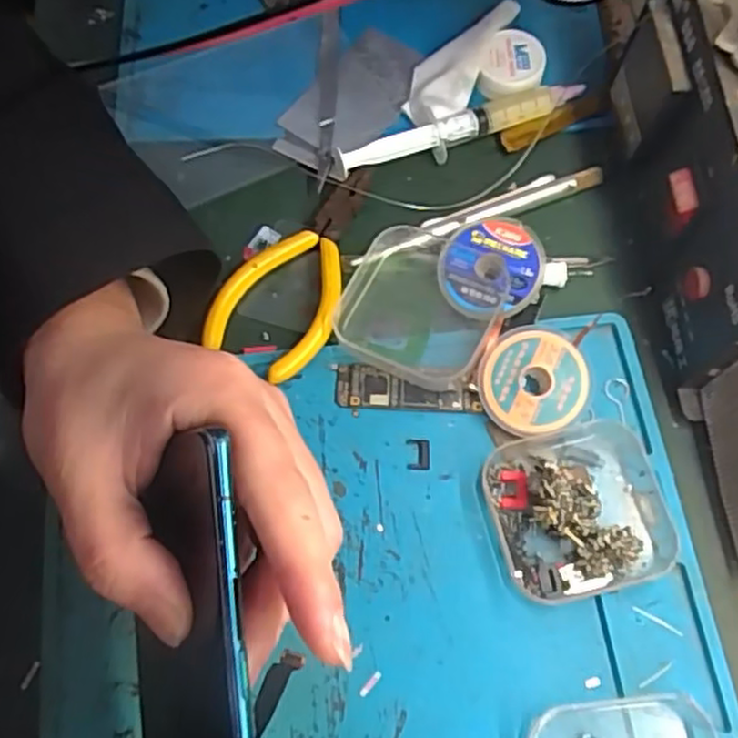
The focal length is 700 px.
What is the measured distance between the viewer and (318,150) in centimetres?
34.5

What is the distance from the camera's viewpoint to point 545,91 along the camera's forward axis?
350mm

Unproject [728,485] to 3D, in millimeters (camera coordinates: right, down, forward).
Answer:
(137, 45, 267)

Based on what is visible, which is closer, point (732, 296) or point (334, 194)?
point (732, 296)

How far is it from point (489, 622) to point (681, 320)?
14.5 centimetres

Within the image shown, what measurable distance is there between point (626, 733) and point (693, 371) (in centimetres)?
14.1

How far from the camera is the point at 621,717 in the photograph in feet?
0.81

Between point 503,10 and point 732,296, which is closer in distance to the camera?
point 732,296

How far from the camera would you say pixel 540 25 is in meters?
0.38

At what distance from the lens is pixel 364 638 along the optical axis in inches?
10.21

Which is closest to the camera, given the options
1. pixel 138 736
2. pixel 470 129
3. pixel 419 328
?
pixel 138 736

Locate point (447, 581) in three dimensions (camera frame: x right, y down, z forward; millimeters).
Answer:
(30, 82, 269)

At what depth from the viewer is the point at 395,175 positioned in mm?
346

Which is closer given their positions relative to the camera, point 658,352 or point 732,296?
point 732,296

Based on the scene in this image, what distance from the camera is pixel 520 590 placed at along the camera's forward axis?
26.7 cm

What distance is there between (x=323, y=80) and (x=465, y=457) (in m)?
0.21

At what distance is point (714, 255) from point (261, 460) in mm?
187

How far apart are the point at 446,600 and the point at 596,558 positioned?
2.29 inches

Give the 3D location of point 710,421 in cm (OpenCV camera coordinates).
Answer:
(13.8, 2.2, 28.5)

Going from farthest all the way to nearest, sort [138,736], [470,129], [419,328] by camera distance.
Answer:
[470,129]
[419,328]
[138,736]

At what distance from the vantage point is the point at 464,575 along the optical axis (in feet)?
0.89

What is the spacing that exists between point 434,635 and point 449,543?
0.04 metres

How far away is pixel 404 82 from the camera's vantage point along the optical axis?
36.6 centimetres
